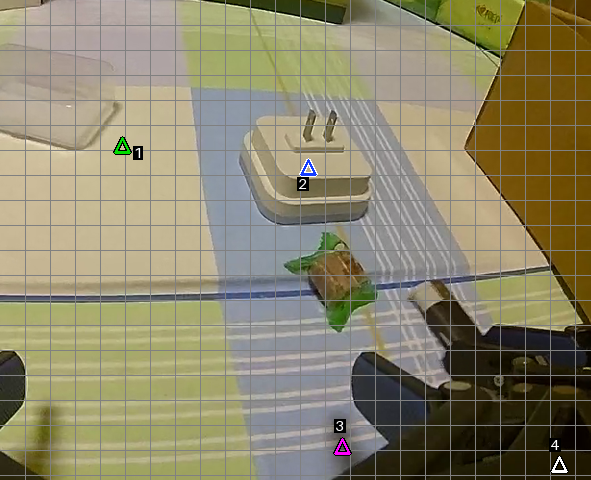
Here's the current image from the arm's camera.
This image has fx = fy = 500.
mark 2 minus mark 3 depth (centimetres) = 6.6
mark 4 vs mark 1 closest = mark 4
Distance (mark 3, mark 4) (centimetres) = 12.6
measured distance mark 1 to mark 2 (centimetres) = 10.6
